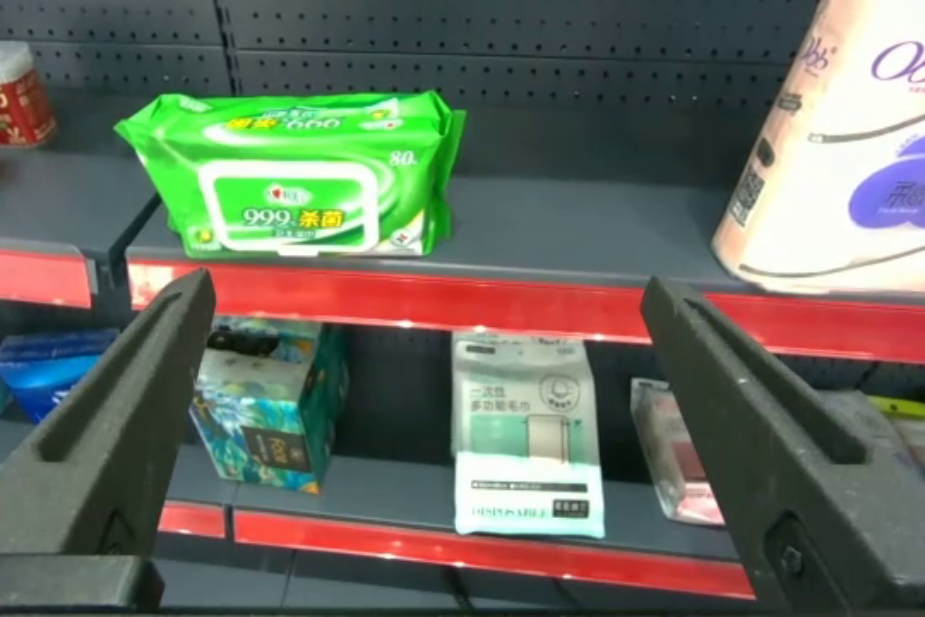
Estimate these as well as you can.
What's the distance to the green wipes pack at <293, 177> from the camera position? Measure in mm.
348 mm
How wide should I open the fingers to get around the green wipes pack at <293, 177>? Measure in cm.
10.4 cm
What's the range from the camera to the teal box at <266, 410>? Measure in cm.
57.6 cm
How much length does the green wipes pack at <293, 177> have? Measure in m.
0.193 m
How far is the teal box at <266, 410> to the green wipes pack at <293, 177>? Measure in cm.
29.8 cm
